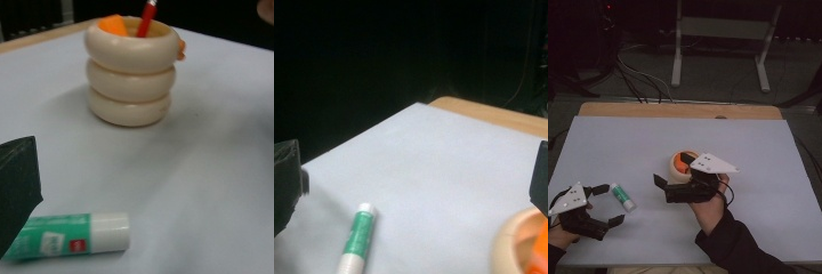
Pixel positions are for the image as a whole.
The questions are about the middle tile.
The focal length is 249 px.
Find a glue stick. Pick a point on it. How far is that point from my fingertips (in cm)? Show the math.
Where the fingertips would meet: pixel (409, 151), depth ≈ 11.2 cm
Glue stick: pixel (356, 236), depth ≈ 27.3 cm
Ahead = object depth - fingertip depth = 27.3 - 11.2 = 16.1 cm
Right of the fingertips ≈ -4.6 cm
Down from the fingertips ≈ 10.4 cm
Straight-line distance = sqrt(ahead^2 + right^2 + down^2) = sqrt(16.1^2 + (-4.6)^2 + 10.4^2) = 19.7 cm
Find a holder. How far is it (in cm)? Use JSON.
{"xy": [516, 242], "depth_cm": 16.2}
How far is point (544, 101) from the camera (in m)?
1.655
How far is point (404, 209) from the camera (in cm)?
32.8
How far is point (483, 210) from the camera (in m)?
0.304
